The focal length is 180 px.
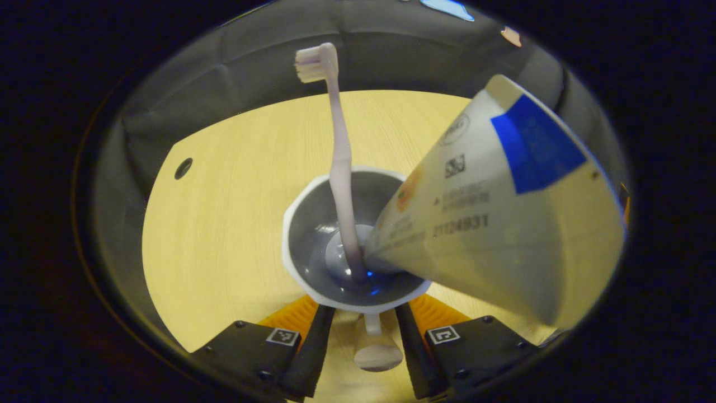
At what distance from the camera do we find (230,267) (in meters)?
0.160

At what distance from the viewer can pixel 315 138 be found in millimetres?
245

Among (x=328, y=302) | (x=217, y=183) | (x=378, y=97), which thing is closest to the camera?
(x=328, y=302)

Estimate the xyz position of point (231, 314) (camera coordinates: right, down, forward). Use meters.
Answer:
(-0.149, 0.147, 0.133)

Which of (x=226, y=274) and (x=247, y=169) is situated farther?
(x=247, y=169)

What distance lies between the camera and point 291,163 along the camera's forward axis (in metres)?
0.224

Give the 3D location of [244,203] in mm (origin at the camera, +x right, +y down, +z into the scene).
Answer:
(-145, -3, 197)

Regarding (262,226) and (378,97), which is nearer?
(262,226)

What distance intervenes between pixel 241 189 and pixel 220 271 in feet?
0.415

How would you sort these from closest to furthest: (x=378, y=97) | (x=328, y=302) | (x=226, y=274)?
1. (x=328, y=302)
2. (x=226, y=274)
3. (x=378, y=97)

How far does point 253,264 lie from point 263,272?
0.016m

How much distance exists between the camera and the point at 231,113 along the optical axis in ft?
1.329

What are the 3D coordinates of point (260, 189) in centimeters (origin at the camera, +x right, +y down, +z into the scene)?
(-12.5, -2.4, 20.6)

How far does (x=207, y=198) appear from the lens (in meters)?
0.202

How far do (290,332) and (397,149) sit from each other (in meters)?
0.251

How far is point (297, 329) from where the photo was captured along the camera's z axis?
7.3 centimetres

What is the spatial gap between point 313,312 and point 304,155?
0.212 meters

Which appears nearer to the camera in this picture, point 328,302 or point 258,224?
point 328,302

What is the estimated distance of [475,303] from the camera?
14.6cm

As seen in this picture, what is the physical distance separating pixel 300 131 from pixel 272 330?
28.7 cm

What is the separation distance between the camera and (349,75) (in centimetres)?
35.7

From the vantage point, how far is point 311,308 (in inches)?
3.96

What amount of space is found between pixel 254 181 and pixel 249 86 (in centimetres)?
42.3
